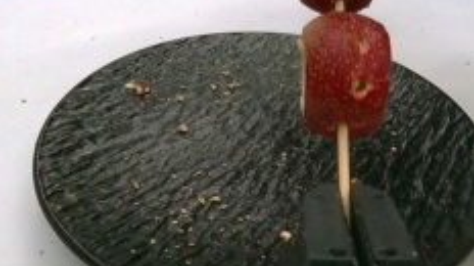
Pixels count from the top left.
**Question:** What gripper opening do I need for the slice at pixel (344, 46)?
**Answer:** ~1.9cm

